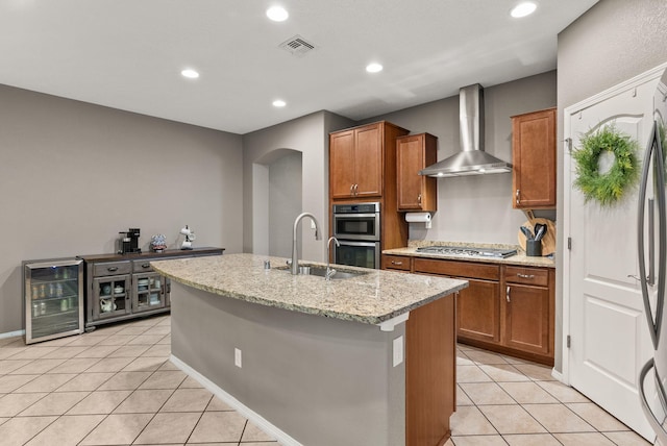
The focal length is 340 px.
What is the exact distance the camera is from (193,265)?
2.75 metres

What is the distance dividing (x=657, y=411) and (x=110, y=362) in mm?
3724

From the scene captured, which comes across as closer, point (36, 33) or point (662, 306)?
point (662, 306)

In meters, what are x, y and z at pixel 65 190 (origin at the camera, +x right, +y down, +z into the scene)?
(-3.27, -0.40, 4.13)

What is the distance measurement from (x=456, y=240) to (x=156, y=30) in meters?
3.64

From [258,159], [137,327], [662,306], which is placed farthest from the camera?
[258,159]

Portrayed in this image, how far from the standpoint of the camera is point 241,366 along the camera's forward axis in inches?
86.9

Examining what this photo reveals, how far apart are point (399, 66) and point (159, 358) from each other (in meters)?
3.60

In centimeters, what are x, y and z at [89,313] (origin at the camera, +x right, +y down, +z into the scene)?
(-285, 105, 396)

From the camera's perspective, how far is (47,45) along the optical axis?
9.39ft

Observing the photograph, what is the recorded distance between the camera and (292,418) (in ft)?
6.16

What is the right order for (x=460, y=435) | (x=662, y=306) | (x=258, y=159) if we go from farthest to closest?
1. (x=258, y=159)
2. (x=460, y=435)
3. (x=662, y=306)

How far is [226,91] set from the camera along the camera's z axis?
394 cm

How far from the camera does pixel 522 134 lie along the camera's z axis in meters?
3.20

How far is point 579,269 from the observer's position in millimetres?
2488

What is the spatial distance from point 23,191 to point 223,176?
257cm

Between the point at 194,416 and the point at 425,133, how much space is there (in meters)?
3.59

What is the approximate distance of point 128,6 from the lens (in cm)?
235

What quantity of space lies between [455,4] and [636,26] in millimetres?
1068

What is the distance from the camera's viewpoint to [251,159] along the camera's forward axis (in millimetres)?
5824

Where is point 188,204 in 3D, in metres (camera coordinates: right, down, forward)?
(-2.28, -0.29, 5.30)

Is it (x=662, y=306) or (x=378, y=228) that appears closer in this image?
(x=662, y=306)

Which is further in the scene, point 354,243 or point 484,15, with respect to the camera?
point 354,243
